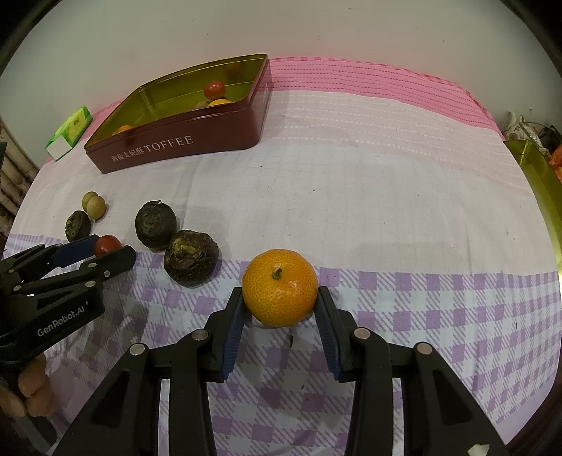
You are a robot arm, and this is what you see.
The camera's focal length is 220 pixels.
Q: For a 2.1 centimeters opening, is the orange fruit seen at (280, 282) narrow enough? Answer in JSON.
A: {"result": false}
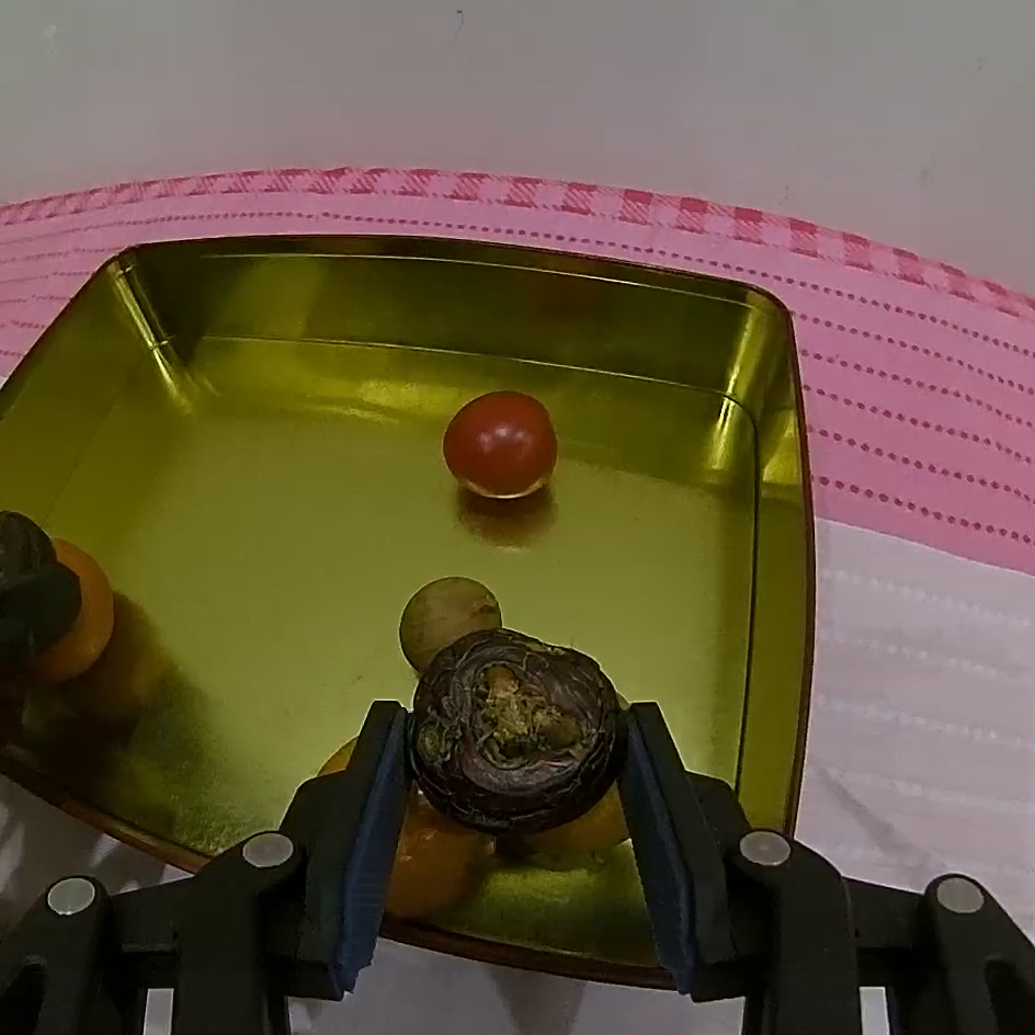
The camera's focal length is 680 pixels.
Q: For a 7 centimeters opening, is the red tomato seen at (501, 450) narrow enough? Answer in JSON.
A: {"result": true}
